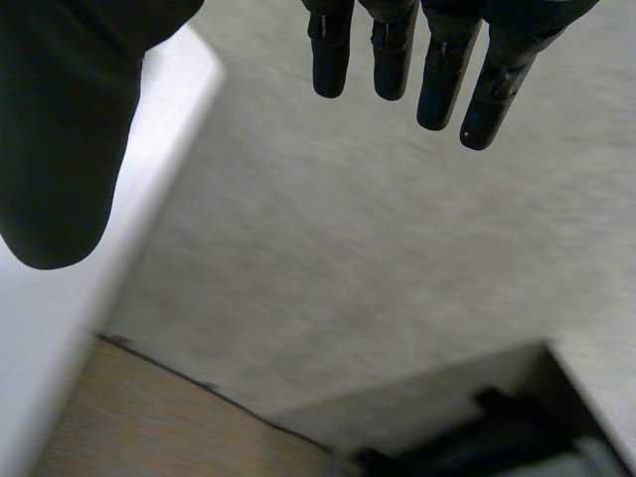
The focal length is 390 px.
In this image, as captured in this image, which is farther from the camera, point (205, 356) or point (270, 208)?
point (205, 356)

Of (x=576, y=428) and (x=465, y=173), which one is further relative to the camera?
(x=576, y=428)

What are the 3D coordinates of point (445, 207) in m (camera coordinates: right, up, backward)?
(0.243, 0.052, -0.726)

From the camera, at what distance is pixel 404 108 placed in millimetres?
612

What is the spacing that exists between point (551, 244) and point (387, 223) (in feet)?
1.16

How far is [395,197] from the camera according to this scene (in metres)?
0.71

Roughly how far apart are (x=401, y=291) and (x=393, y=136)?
361 mm

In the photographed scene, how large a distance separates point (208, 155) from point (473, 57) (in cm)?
43.3

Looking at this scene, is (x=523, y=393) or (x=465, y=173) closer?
(x=465, y=173)

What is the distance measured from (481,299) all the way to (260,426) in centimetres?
70.6

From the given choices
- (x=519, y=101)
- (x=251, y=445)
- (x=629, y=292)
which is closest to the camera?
(x=519, y=101)

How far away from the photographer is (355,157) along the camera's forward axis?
0.66m

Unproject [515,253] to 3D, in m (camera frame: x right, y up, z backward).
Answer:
(0.414, -0.038, -0.804)

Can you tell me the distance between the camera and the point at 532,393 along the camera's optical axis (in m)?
1.12

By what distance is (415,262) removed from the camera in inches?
31.66

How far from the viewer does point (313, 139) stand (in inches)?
25.01

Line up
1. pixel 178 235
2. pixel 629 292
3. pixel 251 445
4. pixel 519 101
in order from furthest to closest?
1. pixel 251 445
2. pixel 629 292
3. pixel 178 235
4. pixel 519 101

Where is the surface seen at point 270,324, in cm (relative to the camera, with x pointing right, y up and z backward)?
(-10.0, -20.4, -89.4)

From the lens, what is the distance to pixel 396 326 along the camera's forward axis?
3.021ft

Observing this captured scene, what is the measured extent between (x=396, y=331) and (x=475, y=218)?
34.2 centimetres

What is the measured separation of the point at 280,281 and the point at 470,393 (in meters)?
0.69

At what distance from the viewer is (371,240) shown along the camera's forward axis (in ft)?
2.51

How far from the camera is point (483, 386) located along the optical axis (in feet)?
3.60
